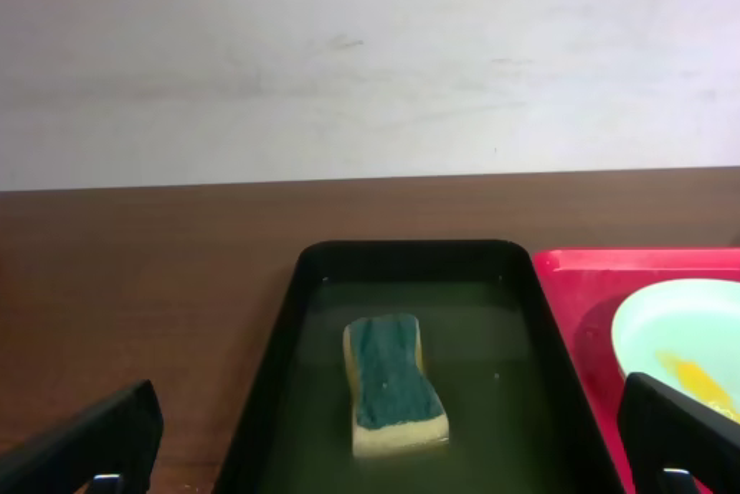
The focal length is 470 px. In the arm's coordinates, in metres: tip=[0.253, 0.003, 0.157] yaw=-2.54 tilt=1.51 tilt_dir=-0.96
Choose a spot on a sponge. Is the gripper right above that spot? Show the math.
Sponge: at (399, 414)
Going straight down, the gripper lands: below the image
Error right in the image: about 0.001 m
Error up in the image: about 0.110 m
Image right, in the arm's axes = (cos(yaw), sin(yaw)) = (cos(-2.54), sin(-2.54)) = (-0.824, -0.566)
Image up, in the arm's axes = (-sin(yaw), cos(yaw)) = (0.566, -0.824)
Move = error right * image right + error up * image up = 0.001 * (-0.824, -0.566) + 0.110 * (0.566, -0.824) = (0.061, -0.091) m
Target = tip + move = (0.253, 0.003) + (0.061, -0.091) = (0.314, -0.088) m
Distance to move = sqrt(0.061^2 + (-0.091)^2) = 0.110 m
Lined up (within 0.02 m)? 0.110 >= 0.02, so no
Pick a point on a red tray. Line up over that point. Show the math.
Red tray: at (590, 277)
Going straight down, the gripper lands: below the image
Error right in the image: about 0.170 m
Error up in the image: about 0.275 m
Image right, in the arm's axes = (cos(yaw), sin(yaw)) = (cos(-2.54), sin(-2.54)) = (-0.824, -0.566)
Image up, in the arm's axes = (-sin(yaw), cos(yaw)) = (0.566, -0.824)
Move = error right * image right + error up * image up = 0.170 * (-0.824, -0.566) + 0.275 * (0.566, -0.824) = (0.016, -0.323) m
Target = tip + move = (0.253, 0.003) + (0.016, -0.323) = (0.269, -0.320) m
Distance to move = sqrt(0.016^2 + (-0.323)^2) = 0.323 m
Lined up already (within 0.02 m)? 0.323 >= 0.02, so no
